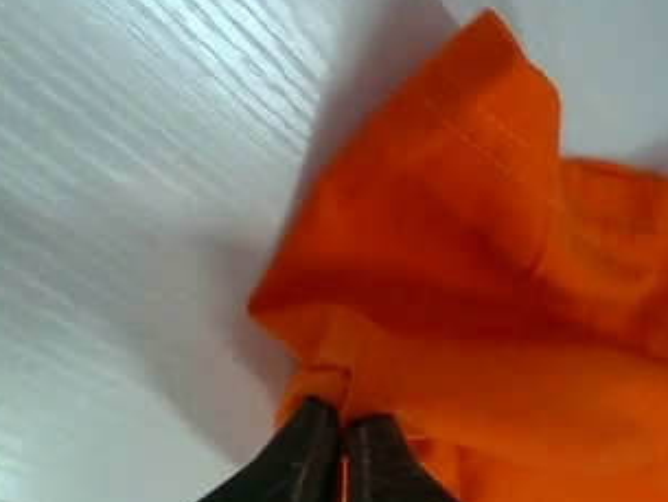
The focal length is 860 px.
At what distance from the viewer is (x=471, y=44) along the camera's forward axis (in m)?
0.175

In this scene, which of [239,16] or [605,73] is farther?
[605,73]

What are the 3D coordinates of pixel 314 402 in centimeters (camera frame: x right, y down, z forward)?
(-0.3, 2.5, 13.8)

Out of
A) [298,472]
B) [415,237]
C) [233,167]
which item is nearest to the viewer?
[298,472]

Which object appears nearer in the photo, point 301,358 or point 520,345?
point 301,358

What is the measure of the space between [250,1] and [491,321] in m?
0.096

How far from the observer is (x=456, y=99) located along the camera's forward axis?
0.571ft

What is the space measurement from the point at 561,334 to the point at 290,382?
7.5cm

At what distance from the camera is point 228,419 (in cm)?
19.1

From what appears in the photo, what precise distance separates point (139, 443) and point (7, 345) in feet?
0.129

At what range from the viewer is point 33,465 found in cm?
16.6

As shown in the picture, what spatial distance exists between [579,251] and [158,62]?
11.6 centimetres

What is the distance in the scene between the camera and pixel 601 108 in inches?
8.55

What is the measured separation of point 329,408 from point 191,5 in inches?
2.75

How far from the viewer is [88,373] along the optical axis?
16.4 centimetres

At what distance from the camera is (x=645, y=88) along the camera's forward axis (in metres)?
0.224

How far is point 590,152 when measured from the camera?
0.223m

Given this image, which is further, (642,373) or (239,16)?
(642,373)

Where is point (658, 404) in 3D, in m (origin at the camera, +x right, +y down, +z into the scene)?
(0.089, 0.042, 0.229)

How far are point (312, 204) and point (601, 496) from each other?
0.162 metres

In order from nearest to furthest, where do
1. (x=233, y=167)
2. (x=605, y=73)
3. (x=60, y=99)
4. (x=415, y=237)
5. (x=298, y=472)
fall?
1. (x=298, y=472)
2. (x=60, y=99)
3. (x=233, y=167)
4. (x=415, y=237)
5. (x=605, y=73)

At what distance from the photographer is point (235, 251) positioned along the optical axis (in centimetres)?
17.1

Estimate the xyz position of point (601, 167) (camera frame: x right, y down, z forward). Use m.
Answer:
(0.070, -0.022, 0.222)
